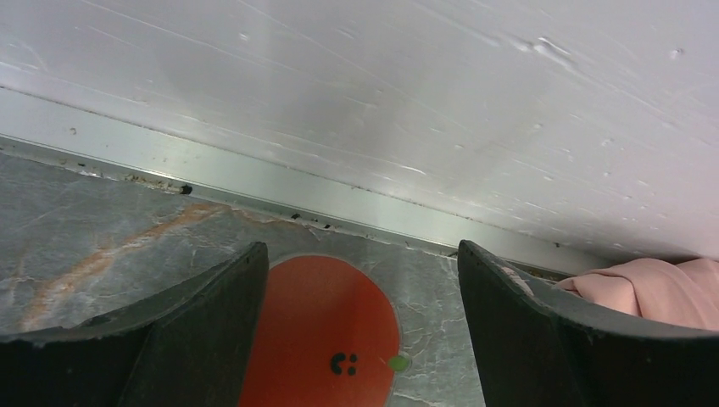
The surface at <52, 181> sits thirteen centimetres from the camera.
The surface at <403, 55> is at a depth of eleven centimetres.
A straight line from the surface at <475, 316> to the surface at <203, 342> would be nine centimetres long.
